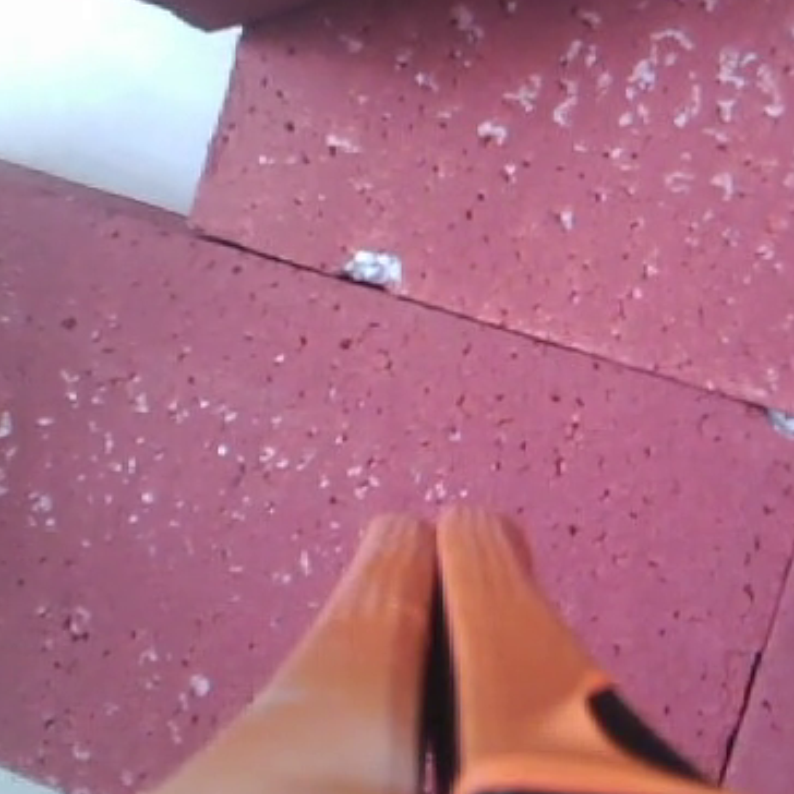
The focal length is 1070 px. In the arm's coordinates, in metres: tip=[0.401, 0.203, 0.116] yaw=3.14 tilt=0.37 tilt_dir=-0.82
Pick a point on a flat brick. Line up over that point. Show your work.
Flat brick: at (190, 485)
Spot straight below the gripper: (551, 441)
Error right in the image ~ -0.071 m
Error up in the image ~ -0.012 m
Image right, in the arm's axes = (cos(yaw), sin(yaw)) = (cos(3.14), sin(3.14)) = (-1.000, 0.002)
Image up, in the arm's axes = (-sin(yaw), cos(yaw)) = (-0.002, -1.000)
Move = error right * image right + error up * image up = -0.071 * (-1.000, 0.002) + (-0.012) * (-0.002, -1.000) = (0.071, 0.012) m
New position = tip + move = (0.401, 0.203) + (0.071, 0.012) = (0.472, 0.215) m
Length of the move = sqrt(0.071**2 + 0.012**2) = 0.072 m
Lined up already (within 0.02 m)? 0.072 >= 0.02, so no
